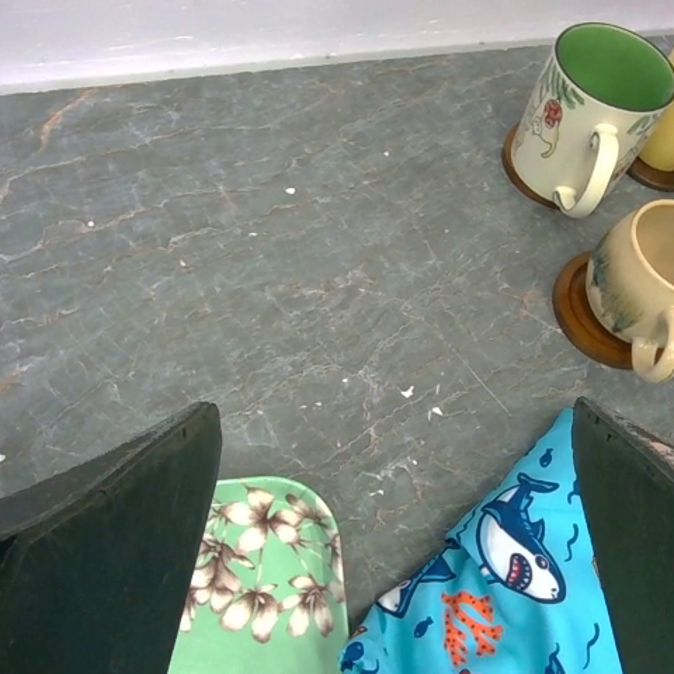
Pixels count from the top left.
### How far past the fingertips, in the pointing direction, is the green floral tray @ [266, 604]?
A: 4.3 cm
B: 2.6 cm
B

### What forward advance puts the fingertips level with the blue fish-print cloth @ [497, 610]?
2.3 cm

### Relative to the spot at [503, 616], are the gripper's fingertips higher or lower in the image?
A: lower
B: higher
B

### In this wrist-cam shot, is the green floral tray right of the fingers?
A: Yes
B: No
B

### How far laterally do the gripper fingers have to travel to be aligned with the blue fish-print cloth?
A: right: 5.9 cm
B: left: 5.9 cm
A

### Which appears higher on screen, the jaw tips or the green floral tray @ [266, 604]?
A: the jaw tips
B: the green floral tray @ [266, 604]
A

